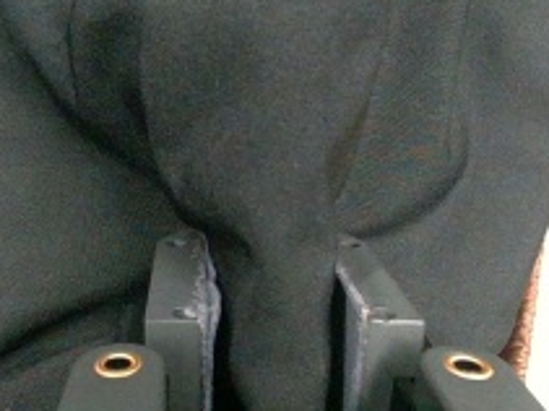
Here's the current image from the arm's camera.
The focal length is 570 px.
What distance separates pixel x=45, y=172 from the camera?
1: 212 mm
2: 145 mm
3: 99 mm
3
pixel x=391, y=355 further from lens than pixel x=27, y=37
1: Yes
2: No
2
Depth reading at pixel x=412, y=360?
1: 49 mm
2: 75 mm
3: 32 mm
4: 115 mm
2
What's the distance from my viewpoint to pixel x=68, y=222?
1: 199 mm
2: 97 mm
2
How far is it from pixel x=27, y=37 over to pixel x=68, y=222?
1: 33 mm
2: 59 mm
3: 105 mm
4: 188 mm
1
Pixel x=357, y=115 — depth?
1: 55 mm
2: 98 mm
2
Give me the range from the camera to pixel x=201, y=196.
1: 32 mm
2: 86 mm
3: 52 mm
2
